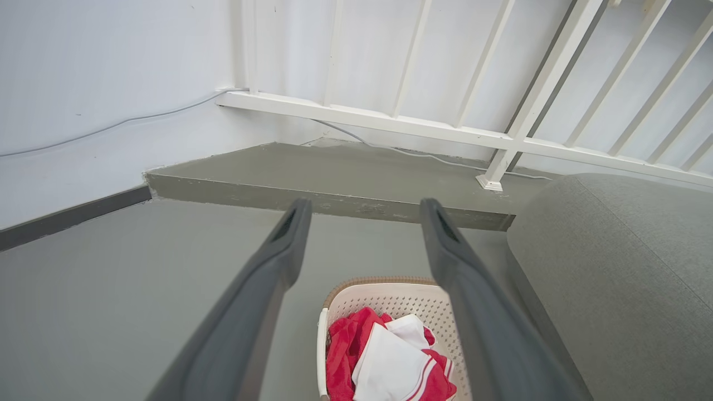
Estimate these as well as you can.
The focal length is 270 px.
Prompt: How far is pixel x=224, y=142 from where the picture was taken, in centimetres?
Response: about 76.7 centimetres

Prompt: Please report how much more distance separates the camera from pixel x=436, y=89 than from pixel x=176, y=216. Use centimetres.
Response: about 12.2 centimetres

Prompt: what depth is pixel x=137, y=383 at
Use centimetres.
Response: about 39.4 centimetres

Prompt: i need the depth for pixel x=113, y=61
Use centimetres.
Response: about 49.0 centimetres

